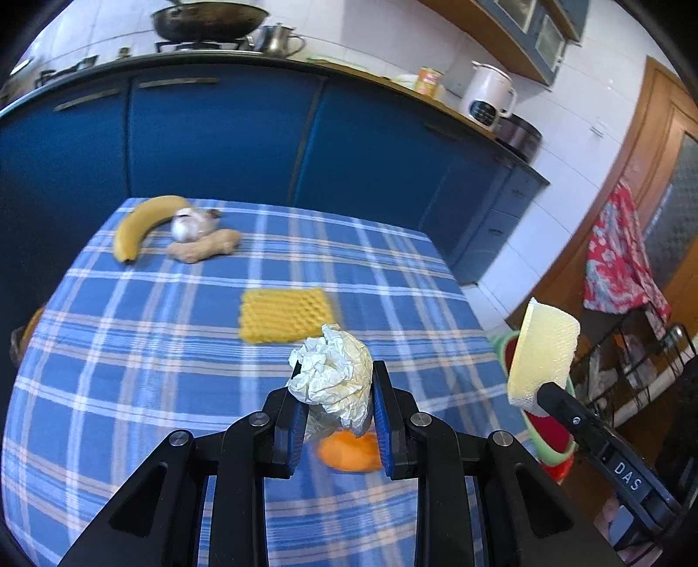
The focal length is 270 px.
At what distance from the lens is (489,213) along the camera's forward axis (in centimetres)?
101.2

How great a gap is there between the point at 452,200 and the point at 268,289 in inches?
32.51

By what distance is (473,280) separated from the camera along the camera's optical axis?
1448 millimetres

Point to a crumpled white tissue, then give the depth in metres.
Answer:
[334,375], 0.093 metres

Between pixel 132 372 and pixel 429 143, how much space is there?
0.794m

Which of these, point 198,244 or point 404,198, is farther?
point 404,198

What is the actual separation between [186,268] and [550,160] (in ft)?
5.160

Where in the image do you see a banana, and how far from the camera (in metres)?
(139, 222), 0.256 metres

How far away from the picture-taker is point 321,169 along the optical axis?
579 millimetres

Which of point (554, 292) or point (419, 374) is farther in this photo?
point (554, 292)

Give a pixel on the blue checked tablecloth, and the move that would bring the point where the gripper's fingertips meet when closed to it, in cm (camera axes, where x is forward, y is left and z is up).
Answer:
(153, 349), offset (5.9, 16.4, -1.0)

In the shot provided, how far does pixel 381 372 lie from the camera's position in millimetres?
106

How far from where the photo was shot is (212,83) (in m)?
0.329

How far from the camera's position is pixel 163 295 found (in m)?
0.230

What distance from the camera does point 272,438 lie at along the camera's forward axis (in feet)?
0.237

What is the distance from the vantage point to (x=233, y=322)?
0.237 m

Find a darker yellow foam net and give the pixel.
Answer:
(283, 314)

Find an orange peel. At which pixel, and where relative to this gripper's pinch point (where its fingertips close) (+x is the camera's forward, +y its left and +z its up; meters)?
[349, 451], offset (0.029, -0.004, -0.068)

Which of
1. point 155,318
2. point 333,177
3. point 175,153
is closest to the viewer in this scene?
point 155,318

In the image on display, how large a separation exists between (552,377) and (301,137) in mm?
586

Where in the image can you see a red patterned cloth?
(619, 261)

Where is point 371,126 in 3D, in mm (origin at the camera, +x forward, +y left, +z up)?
(536, -67, 401)

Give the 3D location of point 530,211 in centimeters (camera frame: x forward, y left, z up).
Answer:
(112.7, -100.0, 45.8)
